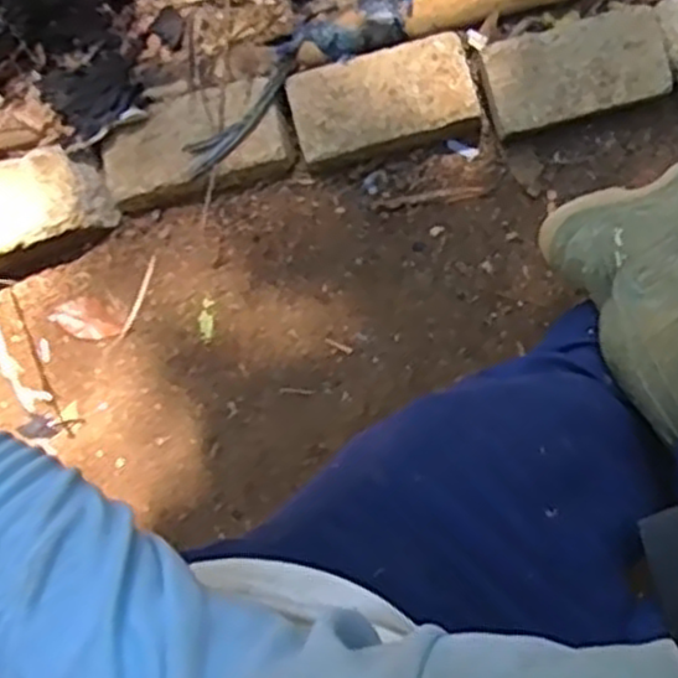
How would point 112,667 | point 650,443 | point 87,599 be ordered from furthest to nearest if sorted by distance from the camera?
point 650,443
point 87,599
point 112,667

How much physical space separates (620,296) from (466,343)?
0.347 metres

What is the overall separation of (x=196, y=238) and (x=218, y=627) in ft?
2.949

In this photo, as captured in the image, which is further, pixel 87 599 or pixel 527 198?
pixel 527 198

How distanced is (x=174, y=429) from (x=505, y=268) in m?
0.438

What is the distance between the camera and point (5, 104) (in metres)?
1.153

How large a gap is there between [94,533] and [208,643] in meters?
0.069

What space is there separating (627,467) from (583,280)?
8.95 inches

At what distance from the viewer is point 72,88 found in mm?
1115

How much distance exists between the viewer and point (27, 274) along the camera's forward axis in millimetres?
1170

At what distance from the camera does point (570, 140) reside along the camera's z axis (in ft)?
3.412

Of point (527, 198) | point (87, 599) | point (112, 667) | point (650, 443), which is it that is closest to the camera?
point (112, 667)

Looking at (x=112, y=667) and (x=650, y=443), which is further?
(x=650, y=443)

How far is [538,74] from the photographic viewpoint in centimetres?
96.7

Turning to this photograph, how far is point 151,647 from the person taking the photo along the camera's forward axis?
9.14 inches

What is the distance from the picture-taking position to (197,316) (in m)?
1.101

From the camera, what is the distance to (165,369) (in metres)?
1.103

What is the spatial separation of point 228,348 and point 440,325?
0.834 ft

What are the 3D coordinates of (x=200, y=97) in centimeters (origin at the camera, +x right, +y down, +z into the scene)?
(-15.8, -29.2, 107.1)

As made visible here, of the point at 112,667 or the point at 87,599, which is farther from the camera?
the point at 87,599

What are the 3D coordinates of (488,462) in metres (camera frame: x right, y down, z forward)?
(0.093, 0.074, 0.524)

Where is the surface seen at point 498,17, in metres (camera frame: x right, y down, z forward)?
(0.197, -0.394, 1.024)

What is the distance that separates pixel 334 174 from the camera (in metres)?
1.062
